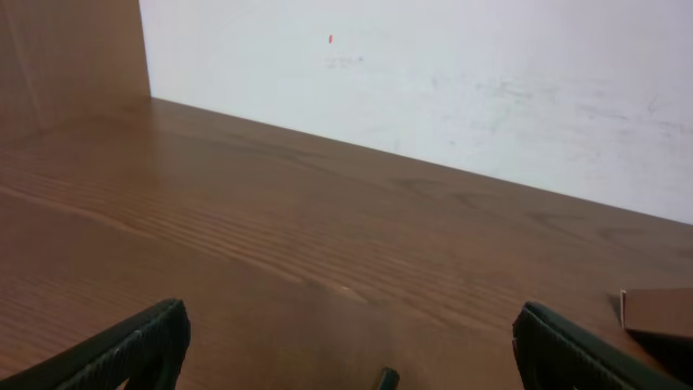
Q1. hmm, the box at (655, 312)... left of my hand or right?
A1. right

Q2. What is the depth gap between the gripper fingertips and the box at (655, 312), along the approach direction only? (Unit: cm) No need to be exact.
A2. 17

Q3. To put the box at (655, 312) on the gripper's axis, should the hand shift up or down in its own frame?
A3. down

